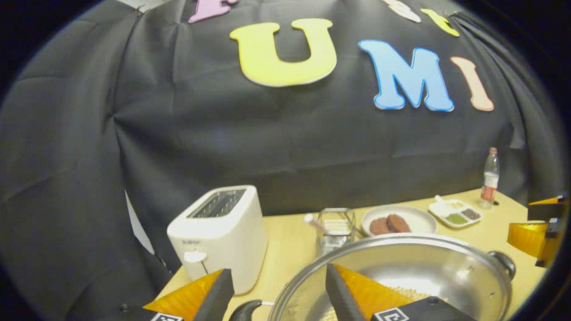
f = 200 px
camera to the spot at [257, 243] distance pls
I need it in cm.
Maybe 36.8 centimetres.

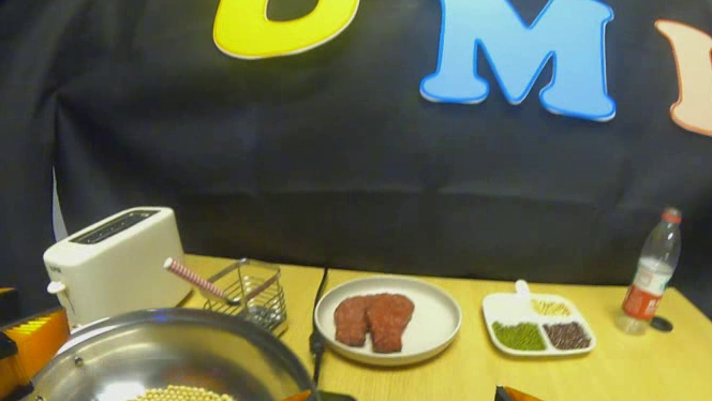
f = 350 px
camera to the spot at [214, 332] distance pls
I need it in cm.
Maybe 28.7 centimetres.

